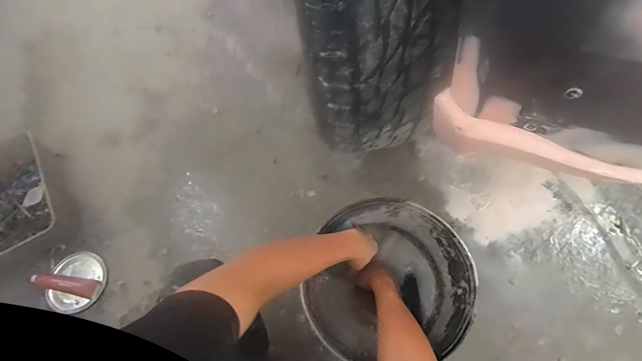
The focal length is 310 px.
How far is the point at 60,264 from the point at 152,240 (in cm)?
22.7

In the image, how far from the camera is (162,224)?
916 millimetres

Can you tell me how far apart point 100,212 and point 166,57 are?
666mm

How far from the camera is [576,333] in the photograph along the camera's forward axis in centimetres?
80.9

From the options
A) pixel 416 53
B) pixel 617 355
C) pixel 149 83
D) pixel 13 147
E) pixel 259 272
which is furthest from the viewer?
pixel 149 83

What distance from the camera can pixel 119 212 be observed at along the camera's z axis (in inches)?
35.92

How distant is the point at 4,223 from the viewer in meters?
0.81

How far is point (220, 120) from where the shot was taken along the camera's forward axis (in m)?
1.08

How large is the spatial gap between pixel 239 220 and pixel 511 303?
784mm

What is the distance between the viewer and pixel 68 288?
2.643 feet

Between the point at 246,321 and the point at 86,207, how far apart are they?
0.82 metres

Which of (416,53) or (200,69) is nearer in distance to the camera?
(416,53)

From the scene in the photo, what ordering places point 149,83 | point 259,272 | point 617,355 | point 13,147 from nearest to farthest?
point 259,272 → point 617,355 → point 13,147 → point 149,83

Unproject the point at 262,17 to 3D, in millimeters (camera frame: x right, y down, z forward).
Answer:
(-251, -702, 1352)

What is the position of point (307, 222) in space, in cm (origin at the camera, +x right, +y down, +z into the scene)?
(-4.2, 12.9, 96.4)

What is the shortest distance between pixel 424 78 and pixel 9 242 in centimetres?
106.6

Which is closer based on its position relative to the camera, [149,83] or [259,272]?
[259,272]

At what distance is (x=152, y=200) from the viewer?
3.094 feet

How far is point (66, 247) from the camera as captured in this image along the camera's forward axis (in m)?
0.88

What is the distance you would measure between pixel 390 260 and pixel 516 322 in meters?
0.39

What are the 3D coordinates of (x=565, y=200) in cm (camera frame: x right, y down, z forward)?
(74.0, 5.9, 95.0)

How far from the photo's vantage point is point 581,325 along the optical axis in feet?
2.68

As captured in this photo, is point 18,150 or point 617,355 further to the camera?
point 18,150
